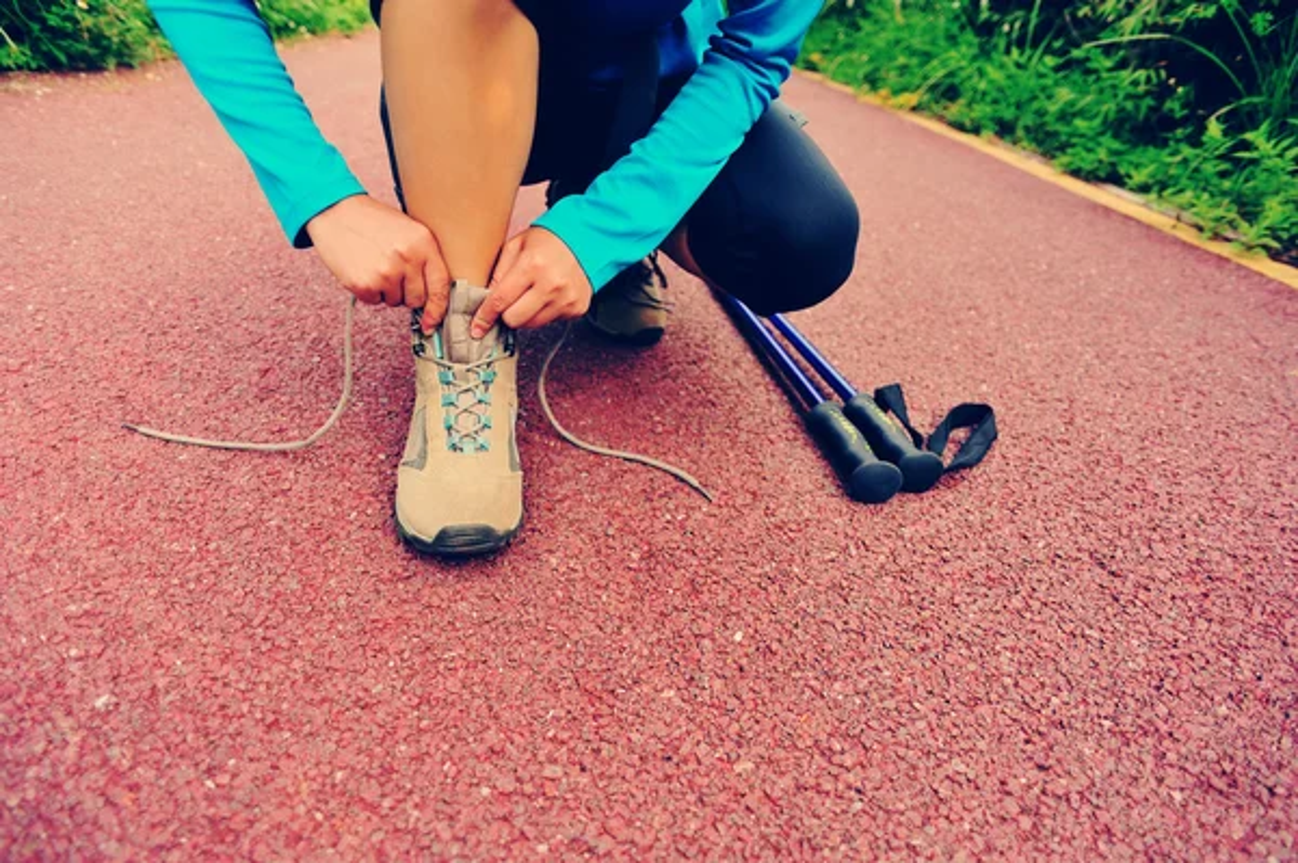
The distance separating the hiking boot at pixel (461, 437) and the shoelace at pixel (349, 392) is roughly 6.2 inches.
